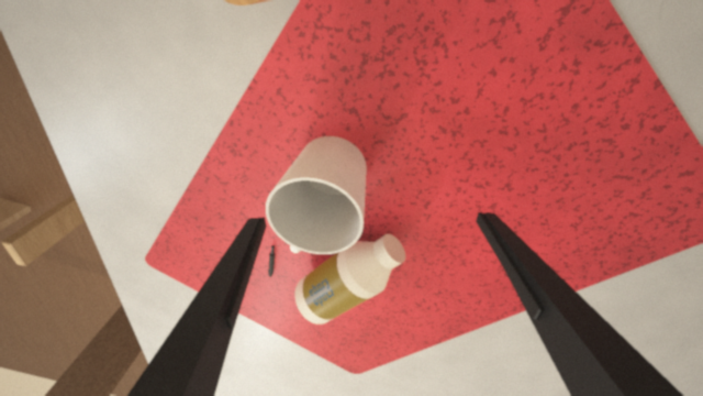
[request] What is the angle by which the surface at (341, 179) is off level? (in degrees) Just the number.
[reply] 87
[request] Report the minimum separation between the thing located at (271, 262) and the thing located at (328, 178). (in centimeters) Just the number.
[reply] 7.4
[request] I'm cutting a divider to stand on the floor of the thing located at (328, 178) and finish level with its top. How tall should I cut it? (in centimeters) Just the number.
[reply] 6.9
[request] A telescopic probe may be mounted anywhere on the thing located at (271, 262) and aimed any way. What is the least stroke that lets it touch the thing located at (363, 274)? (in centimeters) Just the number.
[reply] 3.8
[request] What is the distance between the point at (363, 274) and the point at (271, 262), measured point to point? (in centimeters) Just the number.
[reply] 12.9
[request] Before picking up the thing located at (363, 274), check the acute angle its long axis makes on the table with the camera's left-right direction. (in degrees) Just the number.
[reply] 49
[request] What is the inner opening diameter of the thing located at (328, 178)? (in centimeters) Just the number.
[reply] 6.6
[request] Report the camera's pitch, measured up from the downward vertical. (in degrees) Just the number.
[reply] 37
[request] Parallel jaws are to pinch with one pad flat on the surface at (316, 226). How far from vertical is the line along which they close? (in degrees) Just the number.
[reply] 86
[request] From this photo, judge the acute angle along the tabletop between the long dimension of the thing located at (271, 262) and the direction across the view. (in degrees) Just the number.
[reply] 78
